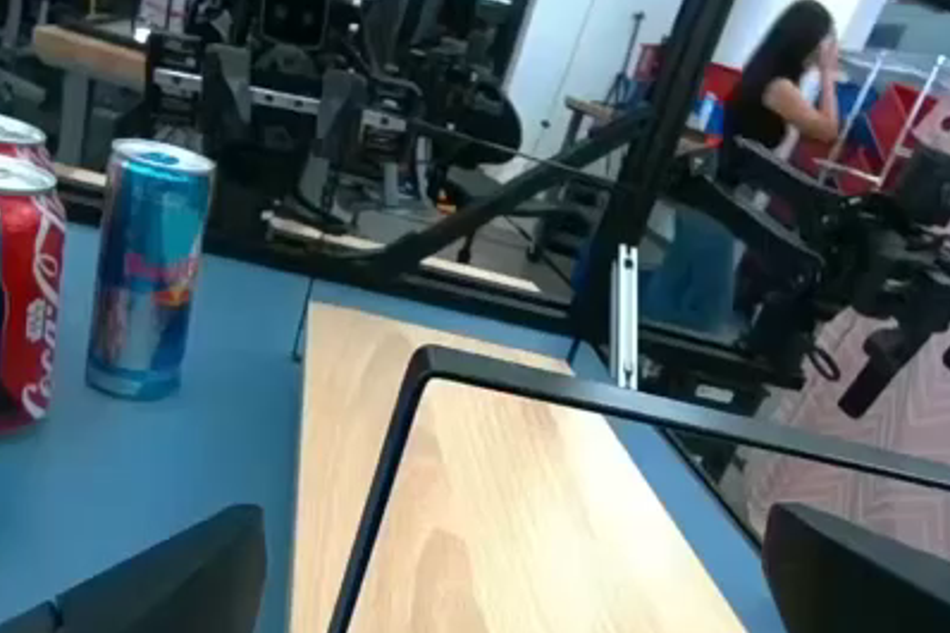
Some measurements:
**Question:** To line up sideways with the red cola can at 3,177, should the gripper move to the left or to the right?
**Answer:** left

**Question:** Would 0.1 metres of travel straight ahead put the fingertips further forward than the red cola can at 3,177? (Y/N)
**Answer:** N

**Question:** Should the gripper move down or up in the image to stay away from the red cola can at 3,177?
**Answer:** down

